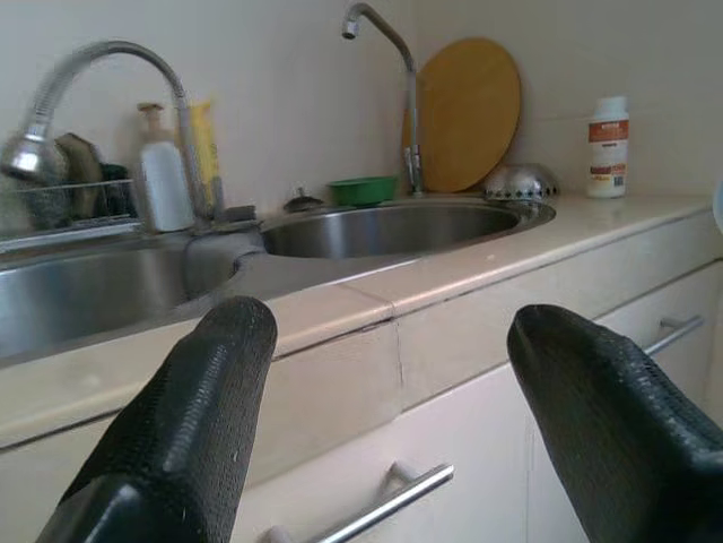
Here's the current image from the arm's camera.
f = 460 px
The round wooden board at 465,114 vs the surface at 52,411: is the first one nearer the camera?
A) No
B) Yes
A
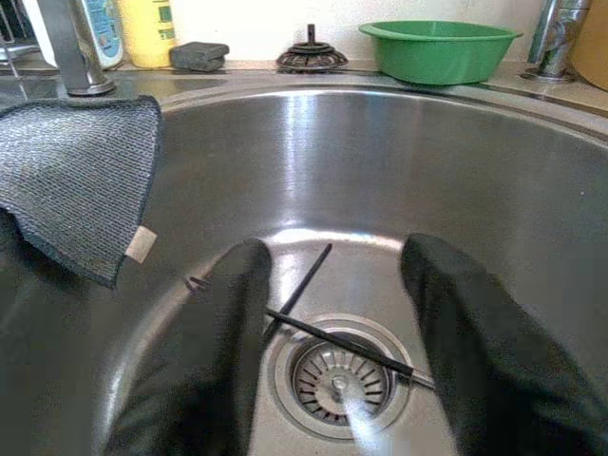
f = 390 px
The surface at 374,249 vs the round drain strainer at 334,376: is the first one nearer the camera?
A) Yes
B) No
B
